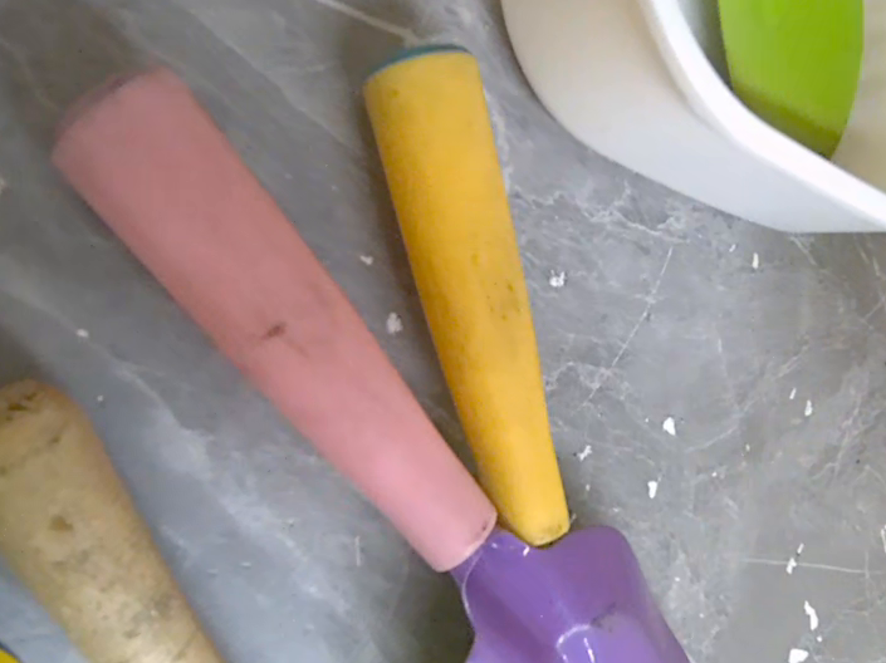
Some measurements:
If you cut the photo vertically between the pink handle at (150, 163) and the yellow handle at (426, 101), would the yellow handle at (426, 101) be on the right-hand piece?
Yes
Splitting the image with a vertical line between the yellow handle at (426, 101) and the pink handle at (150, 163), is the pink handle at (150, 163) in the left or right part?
Left
